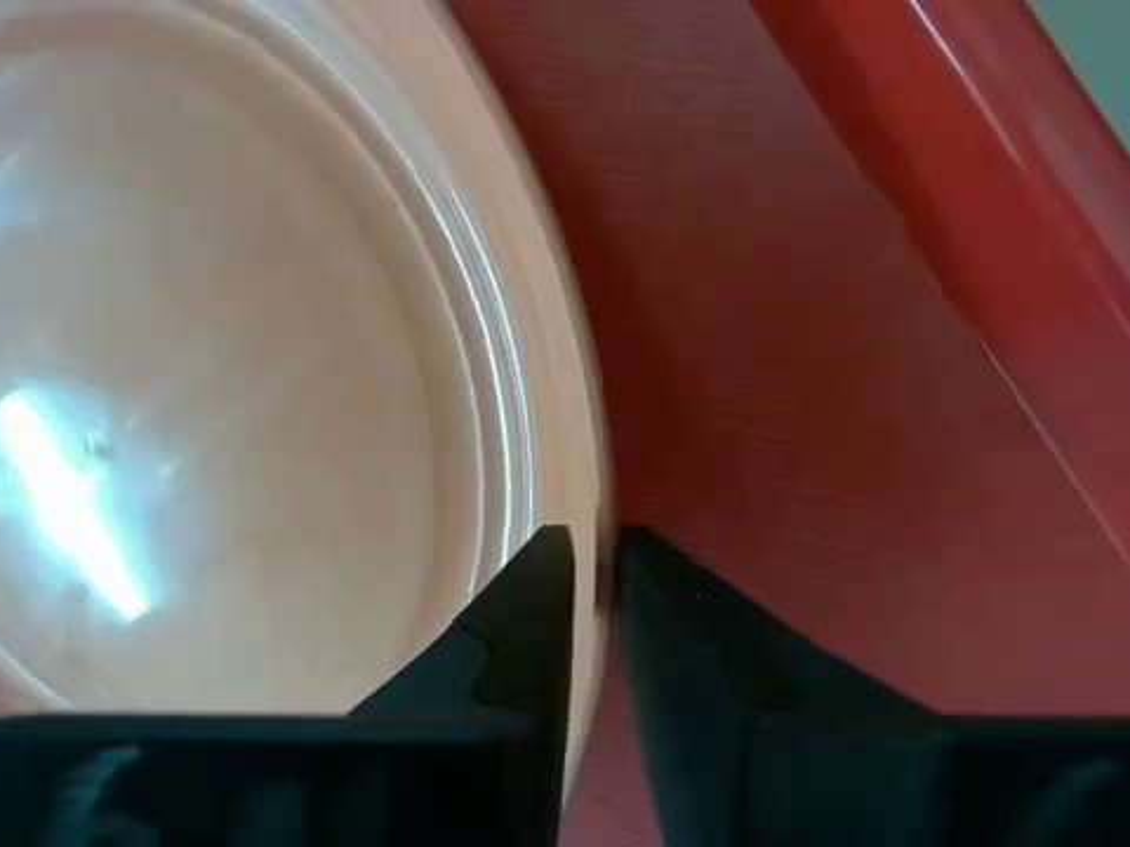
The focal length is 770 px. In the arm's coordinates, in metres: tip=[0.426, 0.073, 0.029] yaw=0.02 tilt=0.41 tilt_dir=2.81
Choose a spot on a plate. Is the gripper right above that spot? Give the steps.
Plate: pixel (189, 401)
Going straight down, the gripper lands at: (654, 503)
Gap right in the image ~ -0.083 m
Gap up in the image ~ 0.017 m
Image right, in the arm's axes = (cos(yaw), sin(yaw)) = (cos(0.02), sin(0.02)) = (1.000, 0.020)
Image up, in the arm's axes = (-sin(yaw), cos(yaw)) = (-0.020, 1.000)
Move = gap right * image right + gap up * image up = -0.083 * (1.000, 0.020) + 0.017 * (-0.020, 1.000) = (-0.083, 0.015) m
Target = tip + move = (0.426, 0.073) + (-0.083, 0.015) = (0.343, 0.088) m
Distance to move = sqrt((-0.083)**2 + 0.015**2) = 0.084 m
Lined up (within 0.02 m)? 0.084 >= 0.02, so no
